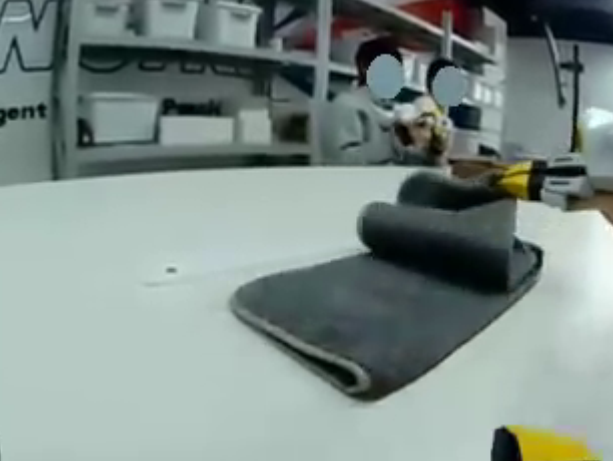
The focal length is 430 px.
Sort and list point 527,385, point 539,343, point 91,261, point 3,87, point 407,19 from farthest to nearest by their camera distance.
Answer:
1. point 407,19
2. point 3,87
3. point 91,261
4. point 539,343
5. point 527,385

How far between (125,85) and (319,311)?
252.6 centimetres

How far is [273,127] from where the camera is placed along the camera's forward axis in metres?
3.036

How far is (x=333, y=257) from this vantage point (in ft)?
1.536

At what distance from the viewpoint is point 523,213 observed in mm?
896

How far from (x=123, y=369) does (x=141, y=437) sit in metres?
0.062

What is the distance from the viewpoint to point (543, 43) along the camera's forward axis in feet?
16.146

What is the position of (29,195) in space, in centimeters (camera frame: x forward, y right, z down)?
(66.8, -51.1, -7.1)

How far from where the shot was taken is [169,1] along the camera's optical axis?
1.800 m

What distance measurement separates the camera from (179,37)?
1.916m

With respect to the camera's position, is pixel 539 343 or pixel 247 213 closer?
pixel 539 343

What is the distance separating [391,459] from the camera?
0.601 feet

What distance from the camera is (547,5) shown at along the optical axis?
4.136 meters

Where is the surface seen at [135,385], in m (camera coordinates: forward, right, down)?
(0.215, -0.095, 0.088)

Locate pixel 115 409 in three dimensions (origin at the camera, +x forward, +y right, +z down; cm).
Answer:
(19.1, -9.7, 9.4)

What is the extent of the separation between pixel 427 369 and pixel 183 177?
799 millimetres

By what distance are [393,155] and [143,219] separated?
50.29 inches

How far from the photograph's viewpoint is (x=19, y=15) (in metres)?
1.788

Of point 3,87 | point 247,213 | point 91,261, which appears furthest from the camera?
point 3,87

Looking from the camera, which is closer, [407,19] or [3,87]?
[3,87]

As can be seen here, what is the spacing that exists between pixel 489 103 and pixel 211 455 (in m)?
4.894

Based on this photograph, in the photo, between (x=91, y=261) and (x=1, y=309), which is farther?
(x=91, y=261)

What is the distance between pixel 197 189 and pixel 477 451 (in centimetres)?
71.2
